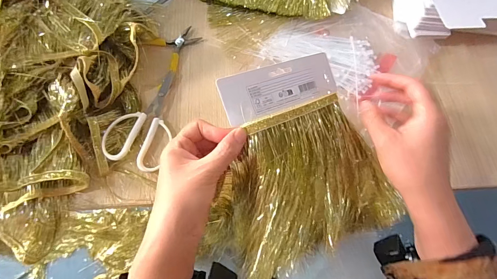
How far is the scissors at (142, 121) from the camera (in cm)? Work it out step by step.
Edges: (174, 75), (136, 163)
Real size across the view ≈ 13.2 cm
Size in pixels = √((174 − 136)² + (163 − 75)²) = 96 px
Focal length ≈ 310 px
Distance = focal length × real size ÷ size in pixels = 310 × 13.2 ÷ 96 = 42.6 cm
